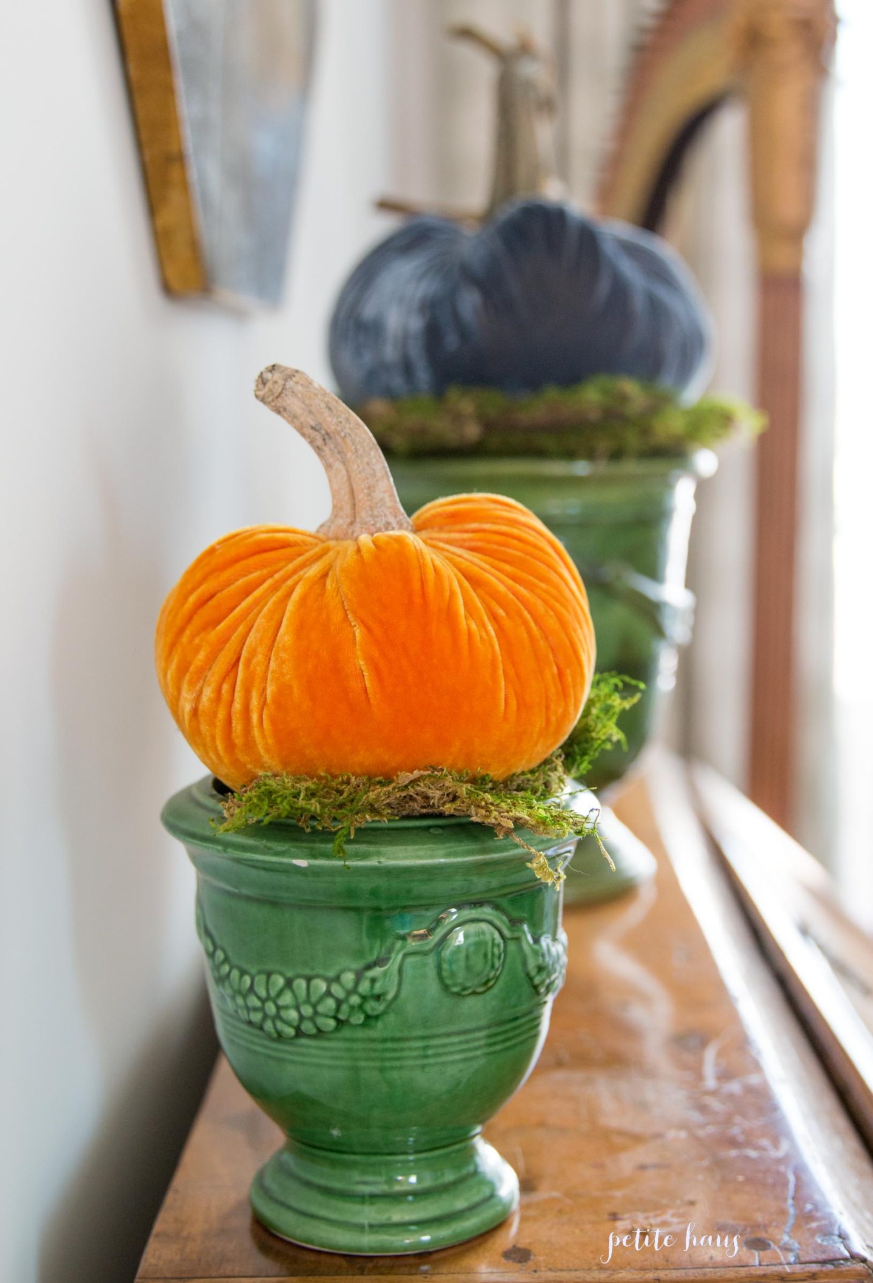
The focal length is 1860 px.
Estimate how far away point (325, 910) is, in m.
0.655
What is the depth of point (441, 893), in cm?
65.3
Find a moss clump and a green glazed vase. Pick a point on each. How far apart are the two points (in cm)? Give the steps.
Moss clump: at (449, 788), depth ~ 64.6 cm
Green glazed vase: at (377, 1013), depth ~ 65.7 cm
Difference across the image ~ 8.5 cm
Depth difference = 65.7 - 64.6 = 1.1 cm
Straight-line distance = sqrt(difference across the image**2 + depth difference**2) = sqrt(8.5**2 + 1.1**2) = 8.6 cm
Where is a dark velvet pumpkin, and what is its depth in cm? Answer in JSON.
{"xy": [516, 308], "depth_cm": 100.0}
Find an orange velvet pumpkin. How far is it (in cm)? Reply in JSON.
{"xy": [376, 628], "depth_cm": 64.4}
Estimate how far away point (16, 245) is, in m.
0.685
